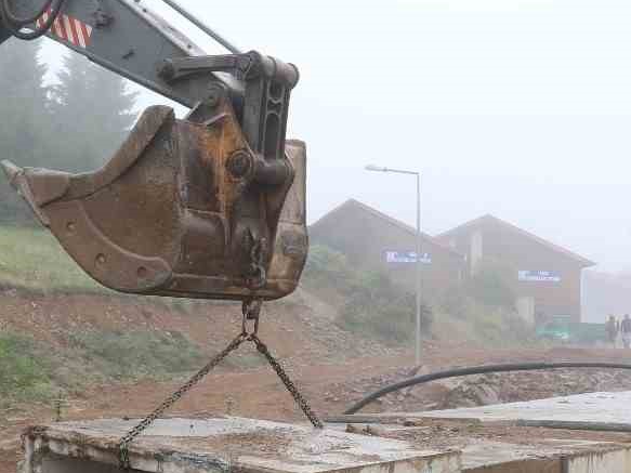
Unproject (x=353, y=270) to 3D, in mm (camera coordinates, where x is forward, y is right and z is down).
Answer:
(46703, 1443, 1350)

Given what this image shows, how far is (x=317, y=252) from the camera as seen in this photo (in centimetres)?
4748

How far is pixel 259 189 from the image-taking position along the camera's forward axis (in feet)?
19.3

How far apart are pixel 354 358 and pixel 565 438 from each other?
26444 millimetres

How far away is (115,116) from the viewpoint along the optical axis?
184 ft

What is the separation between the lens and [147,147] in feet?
18.5

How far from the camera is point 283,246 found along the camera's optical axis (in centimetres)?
604

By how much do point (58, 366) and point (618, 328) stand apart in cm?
3515

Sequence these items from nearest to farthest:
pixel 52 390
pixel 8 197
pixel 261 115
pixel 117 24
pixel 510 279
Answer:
1. pixel 261 115
2. pixel 117 24
3. pixel 52 390
4. pixel 8 197
5. pixel 510 279

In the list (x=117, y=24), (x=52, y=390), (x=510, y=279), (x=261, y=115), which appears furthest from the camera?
(x=510, y=279)

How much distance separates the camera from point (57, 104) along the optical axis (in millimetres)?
52812

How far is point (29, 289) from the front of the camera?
26.7m

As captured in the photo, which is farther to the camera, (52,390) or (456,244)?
(456,244)

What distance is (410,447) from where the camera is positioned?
681 cm

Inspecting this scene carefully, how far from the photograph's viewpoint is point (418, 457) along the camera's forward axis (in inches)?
251

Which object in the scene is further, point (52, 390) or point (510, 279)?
point (510, 279)

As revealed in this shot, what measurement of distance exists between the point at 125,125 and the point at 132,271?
52.1 m

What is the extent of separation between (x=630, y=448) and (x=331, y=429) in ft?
8.30

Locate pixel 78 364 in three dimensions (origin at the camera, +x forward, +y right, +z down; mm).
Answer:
(24991, -5132, 2749)

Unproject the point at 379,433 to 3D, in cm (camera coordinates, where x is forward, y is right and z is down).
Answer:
(856, 46, 144)

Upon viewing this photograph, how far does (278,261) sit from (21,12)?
299 centimetres

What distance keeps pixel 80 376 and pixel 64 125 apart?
2957 cm
